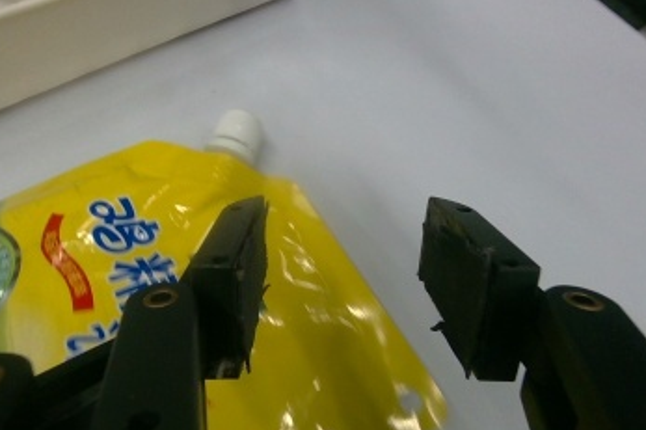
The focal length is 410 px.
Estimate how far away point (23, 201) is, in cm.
14.7
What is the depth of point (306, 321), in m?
0.14
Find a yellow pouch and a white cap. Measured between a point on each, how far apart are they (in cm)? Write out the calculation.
Yellow pouch: pixel (30, 270), depth ≈ 13.1 cm
White cap: pixel (237, 140), depth ≈ 17.5 cm
Gap in the image plane ≈ 7.9 cm
Depth gap = 17.5 - 13.1 = 4.4 cm
Straight-line distance = √(gap in the image plane² + depth gap²) = √(7.9² + 4.4²) = 9.0 cm
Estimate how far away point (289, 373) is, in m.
0.13
